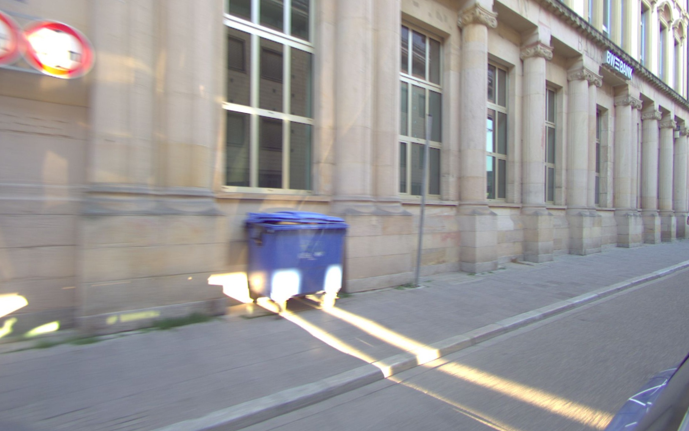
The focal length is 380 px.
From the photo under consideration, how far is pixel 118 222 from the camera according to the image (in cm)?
422

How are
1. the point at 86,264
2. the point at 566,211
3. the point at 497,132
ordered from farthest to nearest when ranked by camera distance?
the point at 566,211 > the point at 497,132 > the point at 86,264

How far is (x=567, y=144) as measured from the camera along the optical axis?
12.6 metres

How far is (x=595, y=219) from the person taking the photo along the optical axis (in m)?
12.6

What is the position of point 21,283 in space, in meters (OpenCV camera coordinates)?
(-3.56, 0.72, 4.10)

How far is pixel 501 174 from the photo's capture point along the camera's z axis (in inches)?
437

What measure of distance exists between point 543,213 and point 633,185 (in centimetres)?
784

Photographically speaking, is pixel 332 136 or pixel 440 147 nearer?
pixel 332 136

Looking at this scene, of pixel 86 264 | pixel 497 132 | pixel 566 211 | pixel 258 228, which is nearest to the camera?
pixel 86 264

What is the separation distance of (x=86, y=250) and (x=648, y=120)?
2202 cm

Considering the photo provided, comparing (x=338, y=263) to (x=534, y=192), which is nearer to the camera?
(x=338, y=263)

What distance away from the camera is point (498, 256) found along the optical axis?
9832mm

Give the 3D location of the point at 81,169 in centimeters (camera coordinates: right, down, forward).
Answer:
(-317, -54, 449)

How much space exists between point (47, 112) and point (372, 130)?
15.6ft

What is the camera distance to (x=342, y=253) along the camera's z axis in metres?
5.45

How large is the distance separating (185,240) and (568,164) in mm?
12470

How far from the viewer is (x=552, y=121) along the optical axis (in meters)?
12.7

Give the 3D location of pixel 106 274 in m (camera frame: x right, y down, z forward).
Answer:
(-2.65, 0.63, 4.15)

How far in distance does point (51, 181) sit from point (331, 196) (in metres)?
3.93

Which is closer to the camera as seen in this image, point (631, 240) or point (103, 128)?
point (103, 128)

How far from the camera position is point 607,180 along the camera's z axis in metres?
15.2

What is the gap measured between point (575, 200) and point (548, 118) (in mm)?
2769

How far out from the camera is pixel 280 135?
6.33 metres
